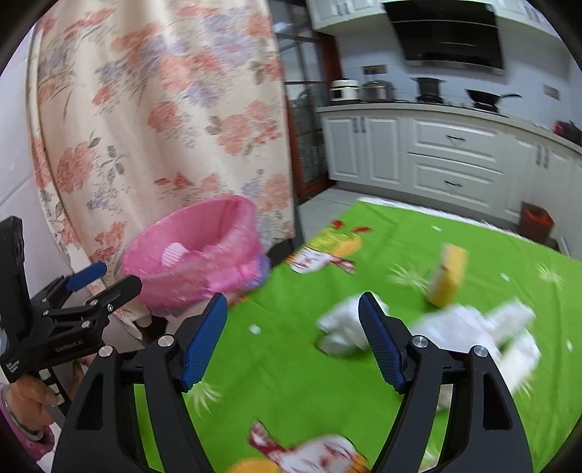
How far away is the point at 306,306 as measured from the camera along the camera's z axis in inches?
10.15

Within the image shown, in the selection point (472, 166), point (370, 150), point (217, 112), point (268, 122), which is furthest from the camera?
point (370, 150)

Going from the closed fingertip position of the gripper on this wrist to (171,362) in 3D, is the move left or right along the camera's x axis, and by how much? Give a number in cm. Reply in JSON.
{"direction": "left", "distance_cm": 4.5}

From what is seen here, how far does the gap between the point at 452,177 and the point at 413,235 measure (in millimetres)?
1344

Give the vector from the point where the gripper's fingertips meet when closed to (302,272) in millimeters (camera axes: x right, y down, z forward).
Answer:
(13, 8, 181)

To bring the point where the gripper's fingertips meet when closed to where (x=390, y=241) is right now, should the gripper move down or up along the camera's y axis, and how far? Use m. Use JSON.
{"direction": "up", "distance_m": 0.035}

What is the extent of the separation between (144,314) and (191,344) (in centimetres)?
50.3

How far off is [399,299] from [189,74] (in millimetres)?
606

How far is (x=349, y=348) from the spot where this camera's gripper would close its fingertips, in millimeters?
103

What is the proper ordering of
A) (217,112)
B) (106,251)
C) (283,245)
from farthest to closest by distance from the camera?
(283,245), (217,112), (106,251)

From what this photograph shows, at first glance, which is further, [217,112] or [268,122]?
[268,122]

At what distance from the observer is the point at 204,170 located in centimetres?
46.4

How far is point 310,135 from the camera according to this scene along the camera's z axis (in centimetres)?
200.8

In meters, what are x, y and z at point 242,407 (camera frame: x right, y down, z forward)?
(-0.047, 0.158, 0.165)

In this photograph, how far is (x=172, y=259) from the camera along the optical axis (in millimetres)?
374

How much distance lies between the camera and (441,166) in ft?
4.08

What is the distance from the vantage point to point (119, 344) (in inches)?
15.72

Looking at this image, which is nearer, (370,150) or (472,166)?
(472,166)

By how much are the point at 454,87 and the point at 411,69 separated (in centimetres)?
41.1

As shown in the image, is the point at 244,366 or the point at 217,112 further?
the point at 217,112

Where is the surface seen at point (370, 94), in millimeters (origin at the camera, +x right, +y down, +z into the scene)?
(646, -1209, 1490)

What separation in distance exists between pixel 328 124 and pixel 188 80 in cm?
158.7

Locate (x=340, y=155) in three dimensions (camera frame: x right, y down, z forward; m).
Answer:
(0.419, -0.740, 1.821)

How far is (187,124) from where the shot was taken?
40.2 centimetres

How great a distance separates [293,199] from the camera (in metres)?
0.75

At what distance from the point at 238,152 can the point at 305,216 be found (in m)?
1.26

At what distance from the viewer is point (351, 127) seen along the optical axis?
5.247 ft
